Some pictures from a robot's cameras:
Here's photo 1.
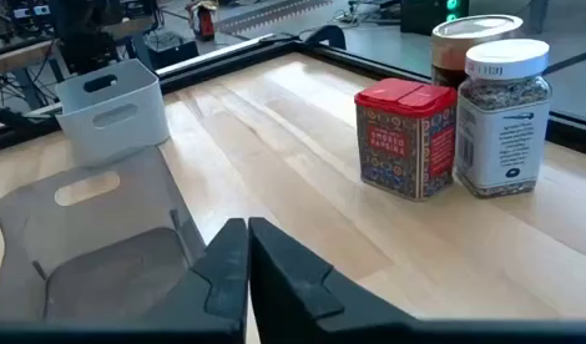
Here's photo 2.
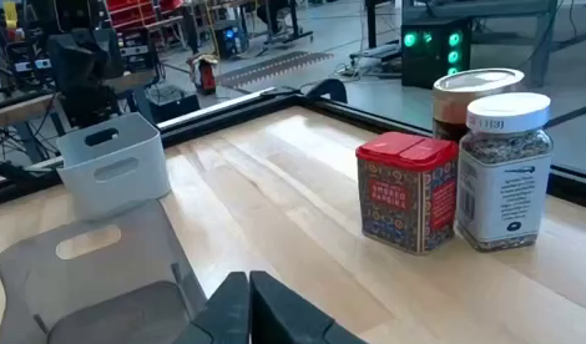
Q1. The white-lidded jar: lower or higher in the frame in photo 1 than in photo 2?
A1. higher

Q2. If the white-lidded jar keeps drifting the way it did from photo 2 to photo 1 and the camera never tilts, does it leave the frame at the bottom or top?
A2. top

